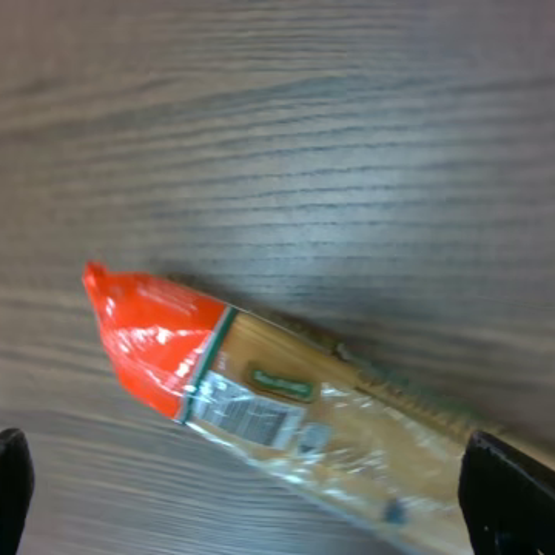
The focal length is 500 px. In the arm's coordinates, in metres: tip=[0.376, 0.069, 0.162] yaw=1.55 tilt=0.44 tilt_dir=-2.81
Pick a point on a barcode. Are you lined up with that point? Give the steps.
Barcode: at (259, 418)
Going straight down, the gripper lands at: (289, 351)
Error right in the picture: about -0.011 m
Error up in the picture: about -0.028 m
Picture right, in the arm's axes = (cos(yaw), sin(yaw)) = (cos(1.55), sin(1.55)) = (0.021, 1.000)
Picture up, in the arm's axes = (-sin(yaw), cos(yaw)) = (-1.000, 0.021)
Move = error right * picture right + error up * picture up = -0.011 * (0.021, 1.000) + (-0.028) * (-1.000, 0.021) = (0.028, -0.012) m
Goal = tip + move = (0.376, 0.069) + (0.028, -0.012) = (0.404, 0.057) m
Length of the move = sqrt(0.028^2 + (-0.012)^2) = 0.030 m
Lined up (within 0.02 m)? 0.030 >= 0.02, so no
